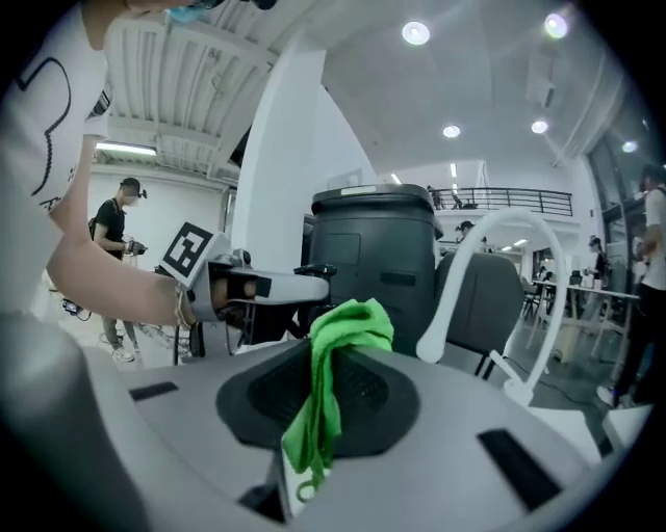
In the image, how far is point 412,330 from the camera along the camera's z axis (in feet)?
1.60

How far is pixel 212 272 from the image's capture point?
0.14 m

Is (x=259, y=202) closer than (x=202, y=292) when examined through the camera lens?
No

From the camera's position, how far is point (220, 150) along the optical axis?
1.87m

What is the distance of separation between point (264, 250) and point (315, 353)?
503 mm

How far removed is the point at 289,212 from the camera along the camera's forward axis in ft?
1.96

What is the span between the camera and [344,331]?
0.298 ft

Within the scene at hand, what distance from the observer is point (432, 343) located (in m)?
0.14

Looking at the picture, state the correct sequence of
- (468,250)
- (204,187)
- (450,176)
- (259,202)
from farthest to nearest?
(450,176)
(204,187)
(259,202)
(468,250)

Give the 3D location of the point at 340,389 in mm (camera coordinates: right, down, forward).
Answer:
(10, 81, 88)

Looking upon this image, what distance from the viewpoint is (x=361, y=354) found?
0.260 ft

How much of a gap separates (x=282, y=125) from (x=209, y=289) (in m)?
0.72

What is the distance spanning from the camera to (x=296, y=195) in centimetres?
60.8

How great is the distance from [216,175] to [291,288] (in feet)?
12.29

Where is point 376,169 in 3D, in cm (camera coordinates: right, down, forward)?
(181.4, -342.9, 494.8)

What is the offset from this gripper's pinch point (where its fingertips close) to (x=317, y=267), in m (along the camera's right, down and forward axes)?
(-0.001, -0.051, 0.071)

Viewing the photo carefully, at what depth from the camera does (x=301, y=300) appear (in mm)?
153

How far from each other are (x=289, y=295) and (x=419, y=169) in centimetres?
643.5

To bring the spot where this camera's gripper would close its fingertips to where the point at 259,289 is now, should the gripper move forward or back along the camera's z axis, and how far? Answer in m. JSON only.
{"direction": "forward", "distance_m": 0.035}

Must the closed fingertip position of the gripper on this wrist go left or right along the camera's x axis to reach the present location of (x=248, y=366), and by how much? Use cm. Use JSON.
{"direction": "left", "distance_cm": 3.0}

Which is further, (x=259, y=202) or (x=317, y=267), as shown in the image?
(x=259, y=202)

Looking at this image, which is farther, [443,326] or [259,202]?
[259,202]

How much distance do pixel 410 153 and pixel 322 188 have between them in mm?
4281

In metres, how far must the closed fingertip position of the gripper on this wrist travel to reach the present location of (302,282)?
0.06

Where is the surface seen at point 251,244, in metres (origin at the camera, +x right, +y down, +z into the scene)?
(-0.248, -0.071, 0.498)

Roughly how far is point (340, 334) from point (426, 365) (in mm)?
50

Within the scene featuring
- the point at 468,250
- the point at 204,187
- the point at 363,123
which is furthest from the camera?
the point at 363,123
